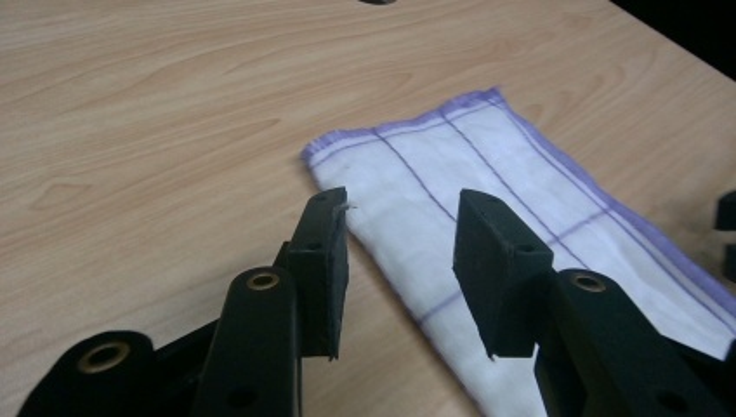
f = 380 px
(1) Quick one: point [665, 211] or point [695, 134], which is farther out from the camera? Tell me briefly.
Solution: I'd go with point [695, 134].
(2) Which is nearer to the camera, would you say: point [334, 365] or point [601, 129]? Tell me briefly.
Solution: Point [334, 365] is in front.
(3) distance from camera to point [479, 263]? Tell me briefly.
Solution: Maybe 3 inches.
(4) What's the camera's distance to point [646, 204]? Tell me briefly.
Solution: Roughly 9 inches.
(5) How far is point [108, 238] from me, looking through this camera? Tell me briefly.
Solution: 6 inches from the camera.
(6) How far does point [695, 134] sit from point [108, 238]? Tell me briefly.
Solution: About 15 inches apart.
